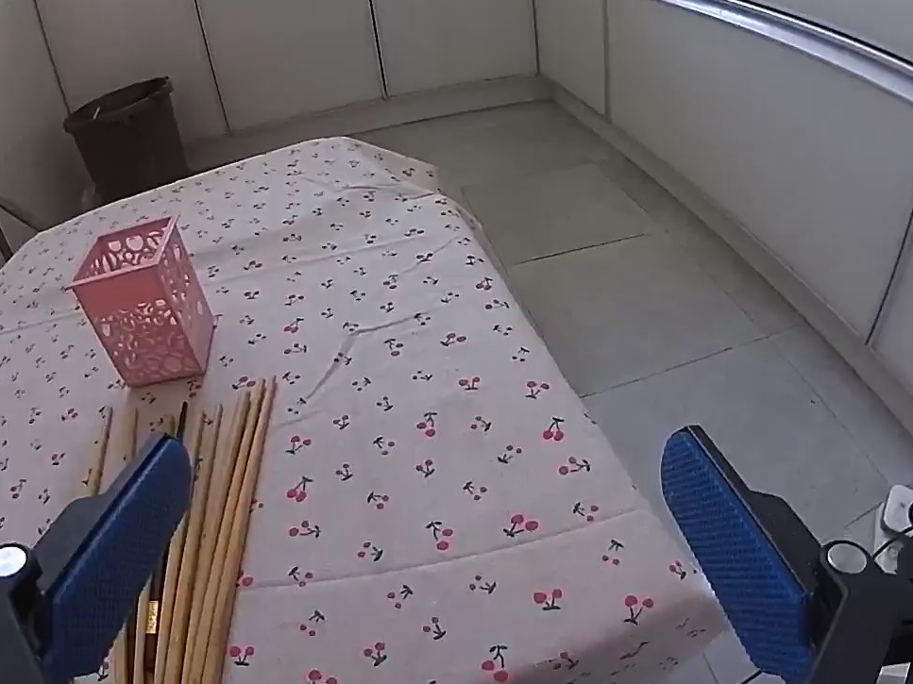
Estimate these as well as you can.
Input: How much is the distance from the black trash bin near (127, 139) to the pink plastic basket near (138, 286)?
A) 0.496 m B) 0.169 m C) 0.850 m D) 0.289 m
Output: C) 0.850 m
